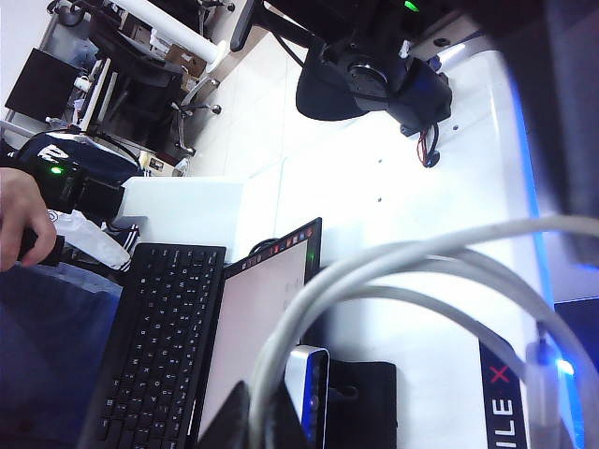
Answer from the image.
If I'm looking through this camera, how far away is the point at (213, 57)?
389.7 cm
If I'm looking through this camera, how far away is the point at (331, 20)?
34.6 cm
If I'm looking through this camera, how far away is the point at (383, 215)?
46.1 cm
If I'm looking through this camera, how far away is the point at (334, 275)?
10.4 cm
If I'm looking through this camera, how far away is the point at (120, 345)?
60.8 cm
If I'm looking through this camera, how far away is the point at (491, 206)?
36.7 cm
